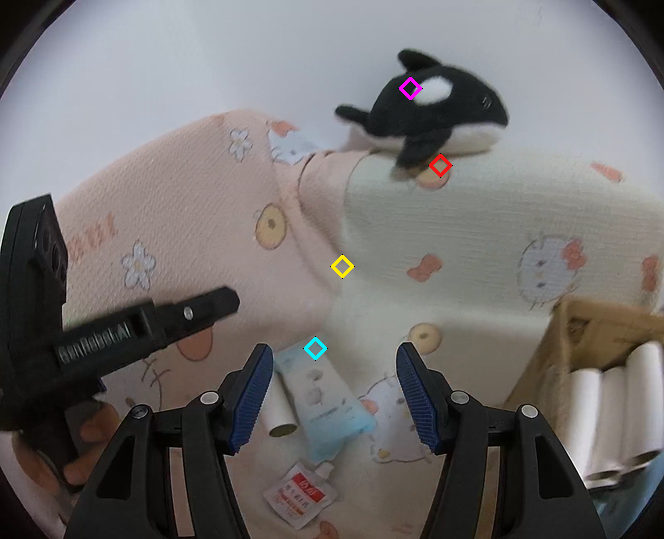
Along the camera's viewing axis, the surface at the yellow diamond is forty-three centimetres out.
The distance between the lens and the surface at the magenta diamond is twenty-three centimetres.
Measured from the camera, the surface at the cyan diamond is thirty-eight centimetres away.
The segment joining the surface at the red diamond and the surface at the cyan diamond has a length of thirty-one centimetres.
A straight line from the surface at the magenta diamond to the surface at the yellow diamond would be twenty-nine centimetres long.
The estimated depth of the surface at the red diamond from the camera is twenty-seven centimetres.
